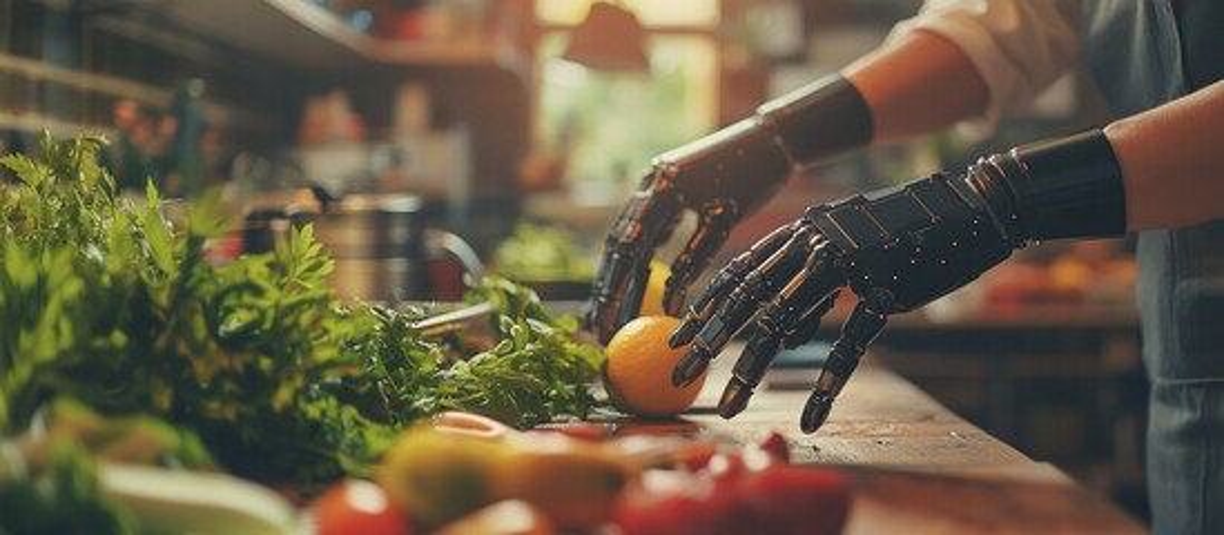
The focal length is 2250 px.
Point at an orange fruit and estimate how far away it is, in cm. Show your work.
Location: (647, 368)
Edge pixels: (634, 319), (661, 415)
Span in the image = sqrt((661 - 634)**2 + (415 - 319)**2) = 100 px
Real span ~ 6.7 cm
Depth = focal length * real span / span in the image = 2250 * 6.7 / 100 = 150.8 cm
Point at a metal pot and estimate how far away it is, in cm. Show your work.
Location: (375, 246)
Edge pixels: (248, 215), (480, 270)
Span in the image = sqrt((480 - 248)**2 + (270 - 215)**2) = 238 px
Real span ~ 28.3 cm
Depth = focal length * real span / span in the image = 2250 * 28.3 / 238 = 267.5 cm
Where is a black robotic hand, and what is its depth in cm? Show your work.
Location: (895, 257)
Edge pixels: (676, 368), (1113, 159)
Span in the image = sqrt((1113 - 676)**2 + (368 - 159)**2) = 484 px
Real span ~ 30.3 cm
Depth = focal length * real span / span in the image = 2250 * 30.3 / 484 = 140.9 cm
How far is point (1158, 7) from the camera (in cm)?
170.6
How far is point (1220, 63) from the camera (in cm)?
167.0
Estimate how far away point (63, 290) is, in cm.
112.7
